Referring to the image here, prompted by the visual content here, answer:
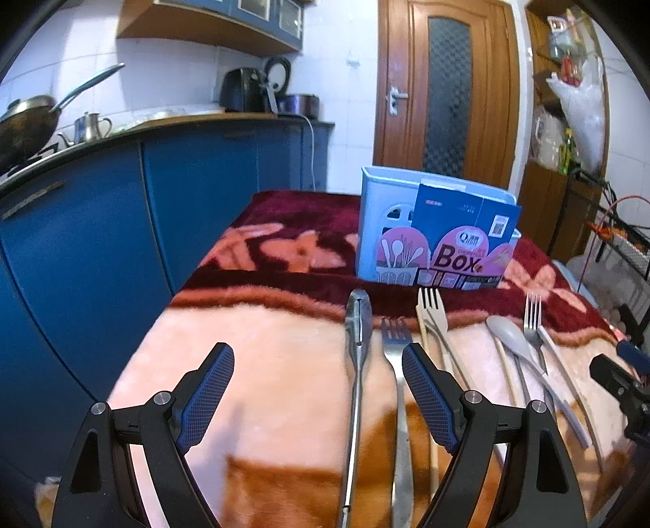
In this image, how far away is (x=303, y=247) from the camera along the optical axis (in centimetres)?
30.9

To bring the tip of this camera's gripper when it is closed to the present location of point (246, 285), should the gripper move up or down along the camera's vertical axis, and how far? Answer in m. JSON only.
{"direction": "up", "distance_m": 0.028}

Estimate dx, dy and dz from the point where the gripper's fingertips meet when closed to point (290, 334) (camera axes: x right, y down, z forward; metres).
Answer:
(-0.022, 0.009, 0.058)

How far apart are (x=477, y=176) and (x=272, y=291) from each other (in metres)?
1.482

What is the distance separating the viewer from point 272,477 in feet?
0.329

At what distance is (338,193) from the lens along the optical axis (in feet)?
1.694

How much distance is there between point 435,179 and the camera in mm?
243

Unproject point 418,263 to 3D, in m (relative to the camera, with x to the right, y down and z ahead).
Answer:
(0.097, -0.014, 0.234)

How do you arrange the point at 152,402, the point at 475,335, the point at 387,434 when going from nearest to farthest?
the point at 152,402 < the point at 387,434 < the point at 475,335

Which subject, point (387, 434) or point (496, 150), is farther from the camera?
point (496, 150)

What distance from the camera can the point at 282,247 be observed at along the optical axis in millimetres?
308

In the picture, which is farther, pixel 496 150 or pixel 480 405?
pixel 496 150

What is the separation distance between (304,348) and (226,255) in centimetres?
18.6

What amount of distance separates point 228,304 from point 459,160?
1.488 meters

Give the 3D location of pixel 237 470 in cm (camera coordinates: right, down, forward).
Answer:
(-4.5, 10.4, 10.1)

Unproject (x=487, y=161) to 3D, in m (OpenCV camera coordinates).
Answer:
(0.972, -0.680, 1.103)

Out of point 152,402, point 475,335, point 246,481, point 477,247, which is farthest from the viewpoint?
point 477,247

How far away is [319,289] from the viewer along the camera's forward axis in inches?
9.35

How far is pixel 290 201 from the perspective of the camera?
0.463 metres

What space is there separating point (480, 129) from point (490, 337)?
1.448 m

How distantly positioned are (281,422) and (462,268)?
0.723 feet

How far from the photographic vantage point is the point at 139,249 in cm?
48.7

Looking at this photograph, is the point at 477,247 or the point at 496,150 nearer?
the point at 477,247

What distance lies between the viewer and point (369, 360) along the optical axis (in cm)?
17.0

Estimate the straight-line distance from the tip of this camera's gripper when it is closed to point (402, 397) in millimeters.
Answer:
70

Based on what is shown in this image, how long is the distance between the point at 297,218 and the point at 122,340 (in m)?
0.544

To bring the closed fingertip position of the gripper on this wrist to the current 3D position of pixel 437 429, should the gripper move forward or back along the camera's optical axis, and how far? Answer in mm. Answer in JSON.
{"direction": "back", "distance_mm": 63}
